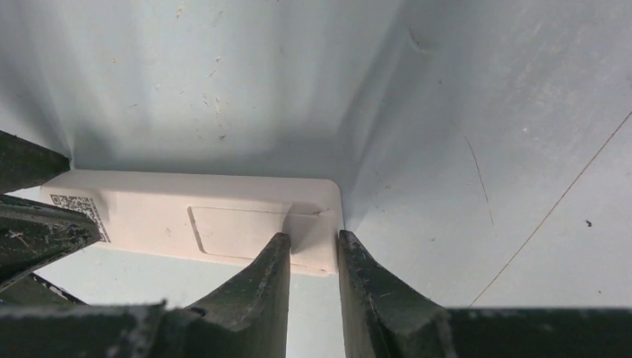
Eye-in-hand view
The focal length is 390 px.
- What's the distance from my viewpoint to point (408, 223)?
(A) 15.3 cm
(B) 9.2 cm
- (A)
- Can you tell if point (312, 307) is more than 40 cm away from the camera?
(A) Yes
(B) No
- (B)
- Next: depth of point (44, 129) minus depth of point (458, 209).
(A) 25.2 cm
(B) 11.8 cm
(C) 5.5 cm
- (C)
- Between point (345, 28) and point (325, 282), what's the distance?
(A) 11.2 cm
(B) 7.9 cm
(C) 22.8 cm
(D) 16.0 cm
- (A)
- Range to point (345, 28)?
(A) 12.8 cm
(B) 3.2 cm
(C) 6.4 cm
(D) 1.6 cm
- (A)
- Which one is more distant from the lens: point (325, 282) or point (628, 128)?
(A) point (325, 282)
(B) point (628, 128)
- (A)
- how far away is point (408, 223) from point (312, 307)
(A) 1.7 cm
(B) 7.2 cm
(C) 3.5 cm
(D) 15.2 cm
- (B)
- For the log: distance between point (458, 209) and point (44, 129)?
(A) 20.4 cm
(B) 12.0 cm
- (A)
